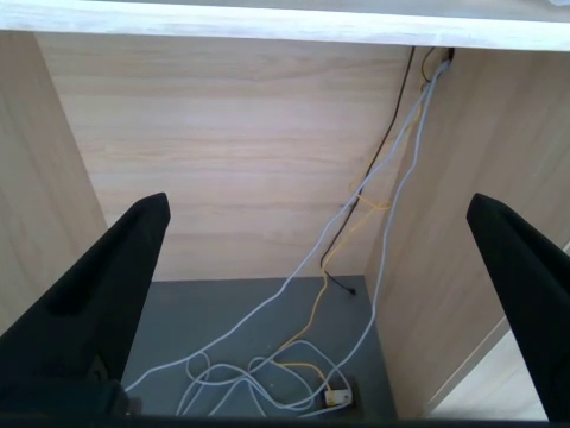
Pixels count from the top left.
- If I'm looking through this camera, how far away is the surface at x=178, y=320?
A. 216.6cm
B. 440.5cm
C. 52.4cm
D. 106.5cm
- D.
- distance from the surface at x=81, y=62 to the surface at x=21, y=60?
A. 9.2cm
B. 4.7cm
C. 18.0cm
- A.
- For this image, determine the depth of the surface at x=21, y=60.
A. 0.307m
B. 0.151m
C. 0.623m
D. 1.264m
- C.
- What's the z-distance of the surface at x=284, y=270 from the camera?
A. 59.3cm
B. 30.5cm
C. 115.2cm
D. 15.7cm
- C.
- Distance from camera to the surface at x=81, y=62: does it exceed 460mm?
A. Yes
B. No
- A.
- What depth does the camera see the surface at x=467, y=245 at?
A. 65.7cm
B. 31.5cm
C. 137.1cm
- A.
